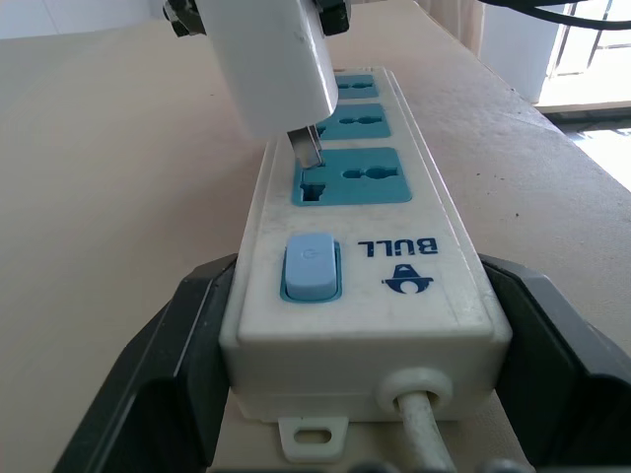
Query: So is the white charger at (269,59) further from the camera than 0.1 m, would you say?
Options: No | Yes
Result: No
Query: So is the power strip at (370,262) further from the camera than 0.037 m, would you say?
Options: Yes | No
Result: Yes
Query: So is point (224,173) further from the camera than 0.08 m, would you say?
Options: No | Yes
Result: Yes
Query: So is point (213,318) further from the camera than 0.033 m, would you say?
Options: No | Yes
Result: Yes
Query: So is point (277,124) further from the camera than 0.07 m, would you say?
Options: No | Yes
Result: Yes
